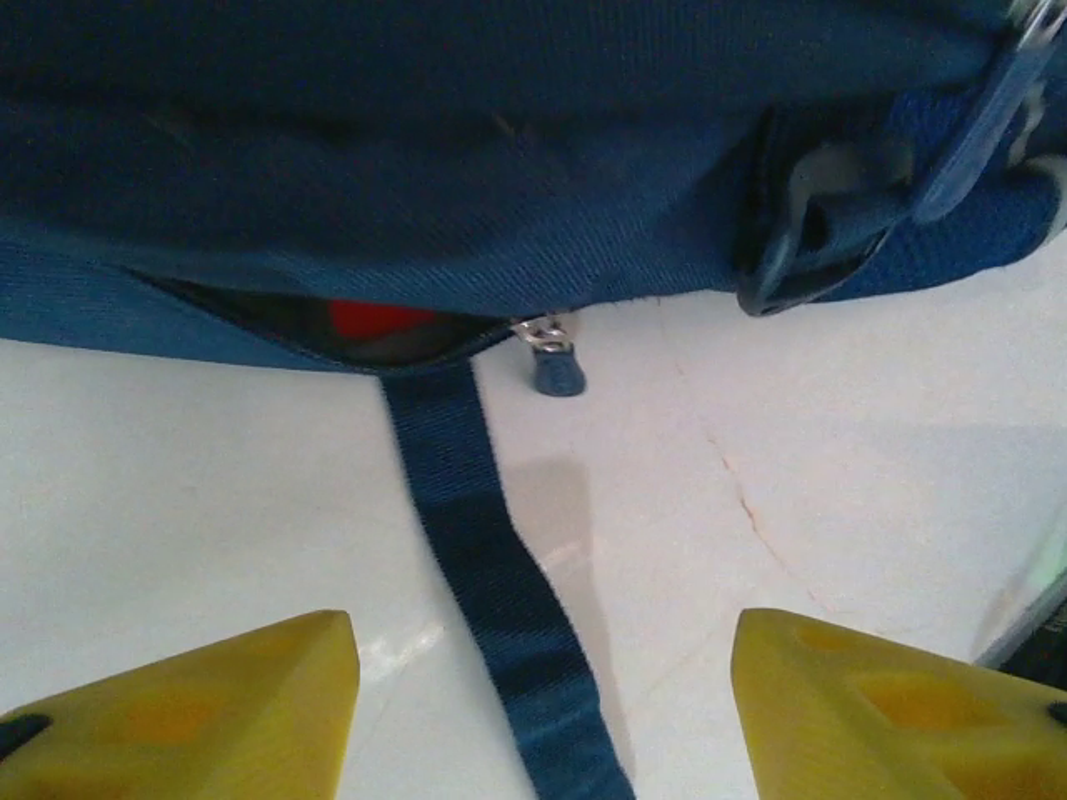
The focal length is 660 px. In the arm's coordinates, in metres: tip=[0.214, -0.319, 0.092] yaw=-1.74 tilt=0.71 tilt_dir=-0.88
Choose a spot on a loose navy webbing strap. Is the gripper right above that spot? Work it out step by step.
Loose navy webbing strap: at (484, 550)
Going straight down, the gripper lands at: (396, 555)
Error right in the image ≈ 0.022 m
Error up in the image ≈ 0.000 m
Image right, in the arm's axes = (cos(yaw), sin(yaw)) = (cos(-1.74), sin(-1.74)) = (-0.168, -0.986)
Image up, in the arm's axes = (-sin(yaw), cos(yaw)) = (0.986, -0.168)
Move = error right × image right + error up × image up = 0.022 × (-0.168, -0.986) + 0.000 × (0.986, -0.168) = (-0.004, -0.022) m
Goal = tip + move = (0.214, -0.319) + (-0.004, -0.022) = (0.210, -0.341) m
Distance to move = √((-0.004)² + (-0.022)²) = 0.022 m
Lined up (within 0.02 m)? 0.022 ≥ 0.02, so no
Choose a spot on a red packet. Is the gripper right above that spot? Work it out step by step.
Red packet: at (375, 320)
Going straight down, the gripper lands at: (396, 555)
Error right in the image ≈ -0.010 m
Error up in the image ≈ 0.053 m
Image right, in the arm's axes = (cos(yaw), sin(yaw)) = (cos(-1.74), sin(-1.74)) = (-0.168, -0.986)
Image up, in the arm's axes = (-sin(yaw), cos(yaw)) = (0.986, -0.168)
Move = error right × image right + error up × image up = -0.010 × (-0.168, -0.986) + 0.053 × (0.986, -0.168) = (0.054, 0.001) m
Goal = tip + move = (0.214, -0.319) + (0.054, 0.001) = (0.268, -0.318) m
Distance to move = √(0.054² + 0.001²) = 0.054 m
Lined up (within 0.02 m)? 0.054 ≥ 0.02, so no
